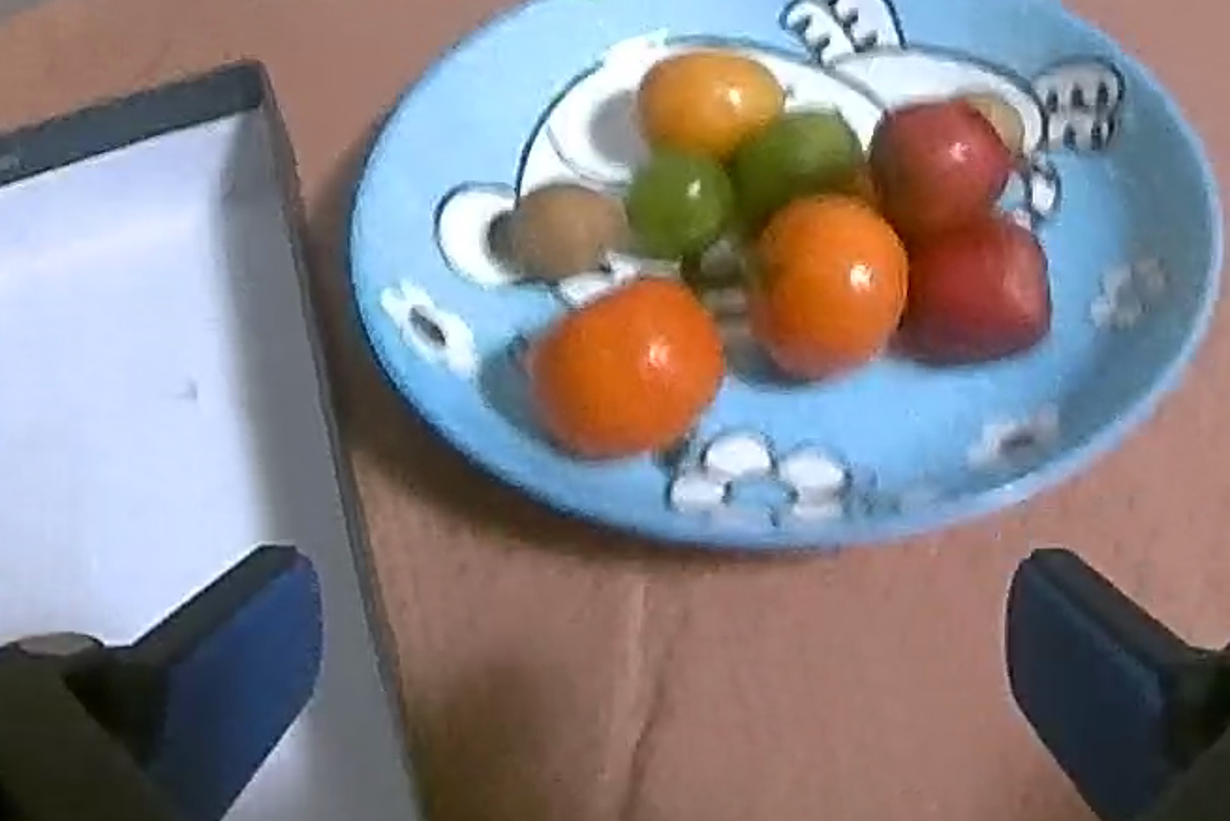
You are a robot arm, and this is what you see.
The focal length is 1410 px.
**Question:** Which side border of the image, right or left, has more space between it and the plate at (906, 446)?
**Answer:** Left.

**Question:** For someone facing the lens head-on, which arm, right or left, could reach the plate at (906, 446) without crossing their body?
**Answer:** Left.

